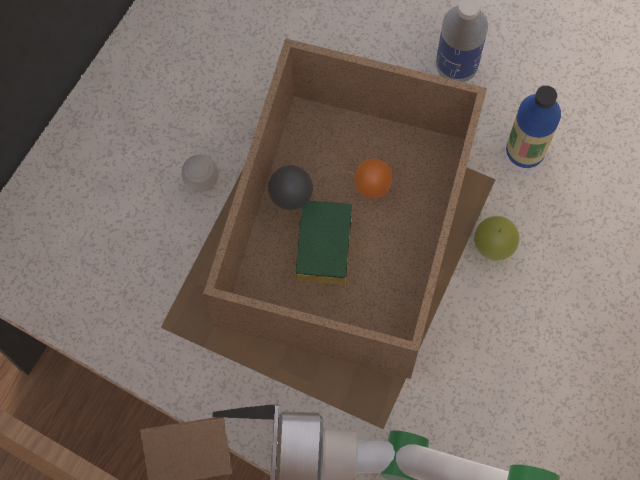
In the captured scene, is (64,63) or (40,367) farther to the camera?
(40,367)

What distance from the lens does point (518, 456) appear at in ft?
5.916

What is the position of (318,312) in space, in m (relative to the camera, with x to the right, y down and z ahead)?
(-0.002, 0.107, 1.868)

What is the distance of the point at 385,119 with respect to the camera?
196.7 centimetres

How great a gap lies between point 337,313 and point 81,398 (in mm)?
809

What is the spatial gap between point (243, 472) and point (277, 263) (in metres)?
0.679

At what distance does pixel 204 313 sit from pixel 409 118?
433 mm

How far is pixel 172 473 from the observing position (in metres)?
1.681

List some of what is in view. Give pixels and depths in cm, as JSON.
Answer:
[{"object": "ball", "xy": [290, 187], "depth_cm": 182.9}]

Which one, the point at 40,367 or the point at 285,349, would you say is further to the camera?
the point at 40,367

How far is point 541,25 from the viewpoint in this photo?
2.023m

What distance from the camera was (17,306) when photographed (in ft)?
6.171

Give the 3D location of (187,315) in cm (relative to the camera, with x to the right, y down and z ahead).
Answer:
(-19.7, 11.2, 187.1)

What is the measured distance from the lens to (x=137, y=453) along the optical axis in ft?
8.003

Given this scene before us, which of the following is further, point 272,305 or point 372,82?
point 372,82

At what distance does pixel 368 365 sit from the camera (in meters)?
1.831

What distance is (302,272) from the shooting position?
6.057 ft

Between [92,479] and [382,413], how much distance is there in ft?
2.126
